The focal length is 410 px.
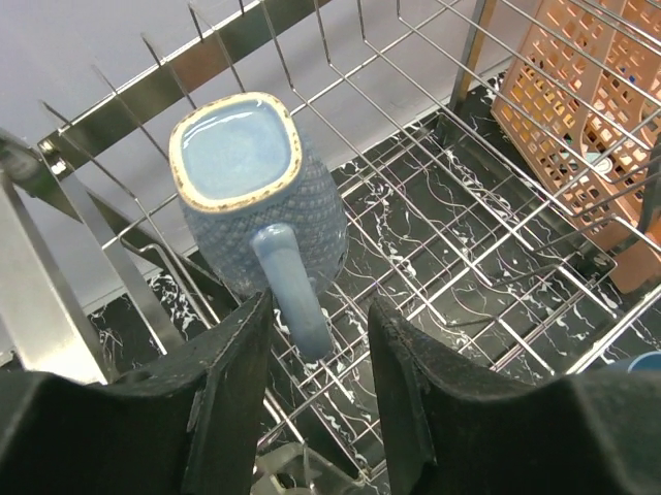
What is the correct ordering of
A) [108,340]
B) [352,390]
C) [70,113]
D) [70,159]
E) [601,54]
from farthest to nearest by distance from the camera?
1. [108,340]
2. [352,390]
3. [601,54]
4. [70,113]
5. [70,159]

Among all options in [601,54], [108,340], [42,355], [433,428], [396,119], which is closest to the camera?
[433,428]

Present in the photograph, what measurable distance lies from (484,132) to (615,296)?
0.286m

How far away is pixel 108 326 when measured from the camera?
0.560 metres

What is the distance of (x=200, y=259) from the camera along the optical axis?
0.578 m

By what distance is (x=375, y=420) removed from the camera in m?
0.488

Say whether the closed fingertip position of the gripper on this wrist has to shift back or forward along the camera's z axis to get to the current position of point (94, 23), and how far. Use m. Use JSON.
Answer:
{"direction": "forward", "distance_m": 0.159}

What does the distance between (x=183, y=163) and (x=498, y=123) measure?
23.31 inches

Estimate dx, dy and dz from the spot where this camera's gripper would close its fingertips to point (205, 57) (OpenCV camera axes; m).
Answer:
(-0.067, -0.132, 0.087)

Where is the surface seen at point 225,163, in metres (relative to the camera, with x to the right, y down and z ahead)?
(-0.032, -0.028, 0.132)

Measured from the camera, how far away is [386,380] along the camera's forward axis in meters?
0.107

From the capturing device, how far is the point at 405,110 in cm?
61.2

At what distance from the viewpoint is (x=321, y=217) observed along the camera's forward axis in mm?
144

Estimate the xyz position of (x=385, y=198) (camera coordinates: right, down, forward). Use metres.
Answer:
(0.091, -0.075, 0.586)

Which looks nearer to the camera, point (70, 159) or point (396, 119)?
point (70, 159)

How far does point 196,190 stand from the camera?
129mm

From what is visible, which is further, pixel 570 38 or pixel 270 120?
pixel 570 38

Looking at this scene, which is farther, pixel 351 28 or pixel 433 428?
pixel 351 28

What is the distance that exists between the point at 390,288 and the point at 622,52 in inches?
15.08

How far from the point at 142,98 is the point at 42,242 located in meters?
0.122

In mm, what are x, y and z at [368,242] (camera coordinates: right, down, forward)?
(63, -10, 566)

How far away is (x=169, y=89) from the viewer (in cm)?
23.8

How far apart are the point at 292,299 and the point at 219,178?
0.046 metres

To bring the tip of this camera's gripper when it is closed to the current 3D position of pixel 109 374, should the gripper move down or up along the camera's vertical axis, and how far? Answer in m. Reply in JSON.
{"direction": "down", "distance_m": 0.019}

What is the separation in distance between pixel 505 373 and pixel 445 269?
0.147 m

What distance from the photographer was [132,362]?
1.772 feet

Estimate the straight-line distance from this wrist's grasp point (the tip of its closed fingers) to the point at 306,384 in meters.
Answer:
0.390
